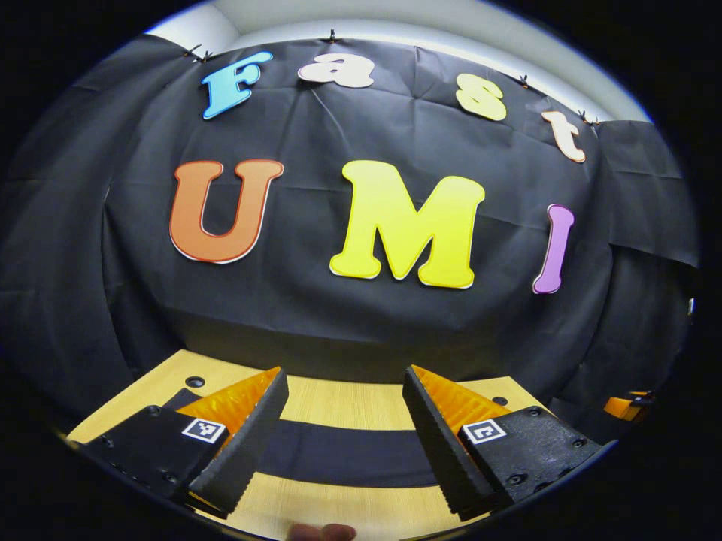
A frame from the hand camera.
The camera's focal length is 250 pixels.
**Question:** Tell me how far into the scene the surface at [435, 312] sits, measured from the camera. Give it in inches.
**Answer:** 21.1 inches.

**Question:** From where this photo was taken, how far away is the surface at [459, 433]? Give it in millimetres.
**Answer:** 65 millimetres.

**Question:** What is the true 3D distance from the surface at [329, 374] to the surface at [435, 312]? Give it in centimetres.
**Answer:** 33.0 centimetres.

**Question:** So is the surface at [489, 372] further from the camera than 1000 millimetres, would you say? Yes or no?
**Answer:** No.

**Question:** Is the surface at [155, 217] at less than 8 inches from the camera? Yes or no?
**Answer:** No.

